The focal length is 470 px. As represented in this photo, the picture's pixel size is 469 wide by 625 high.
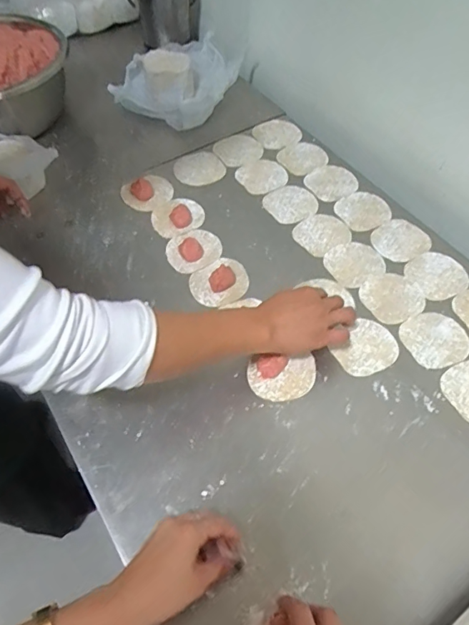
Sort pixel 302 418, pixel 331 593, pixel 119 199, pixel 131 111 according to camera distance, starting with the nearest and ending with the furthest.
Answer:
pixel 331 593
pixel 302 418
pixel 119 199
pixel 131 111

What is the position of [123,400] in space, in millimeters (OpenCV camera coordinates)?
(-134, 106, 564)

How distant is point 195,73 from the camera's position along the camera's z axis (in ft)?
3.01

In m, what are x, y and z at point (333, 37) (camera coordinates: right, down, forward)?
(0.196, -0.544, 0.923)

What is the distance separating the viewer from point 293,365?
1.944ft

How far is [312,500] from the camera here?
1.635 ft

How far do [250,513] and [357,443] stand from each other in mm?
145

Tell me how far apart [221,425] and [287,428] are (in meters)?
0.08

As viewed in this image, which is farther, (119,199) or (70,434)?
(119,199)

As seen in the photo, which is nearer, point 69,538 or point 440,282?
point 440,282

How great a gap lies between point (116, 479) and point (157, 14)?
918mm

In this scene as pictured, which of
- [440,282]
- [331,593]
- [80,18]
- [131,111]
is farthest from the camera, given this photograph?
[80,18]

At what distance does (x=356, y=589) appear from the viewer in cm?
45.4

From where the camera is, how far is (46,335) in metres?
0.36

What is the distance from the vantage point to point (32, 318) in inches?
13.63

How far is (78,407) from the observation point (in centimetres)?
56.3

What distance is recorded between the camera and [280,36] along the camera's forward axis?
3.017 ft

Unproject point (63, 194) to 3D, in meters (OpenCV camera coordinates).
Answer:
(-0.285, -0.198, 0.780)

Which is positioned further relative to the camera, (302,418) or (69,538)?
(69,538)

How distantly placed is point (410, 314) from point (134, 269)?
39.4 centimetres

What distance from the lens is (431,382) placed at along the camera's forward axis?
578 millimetres

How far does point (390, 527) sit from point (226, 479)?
0.583ft

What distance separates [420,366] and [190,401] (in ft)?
0.96
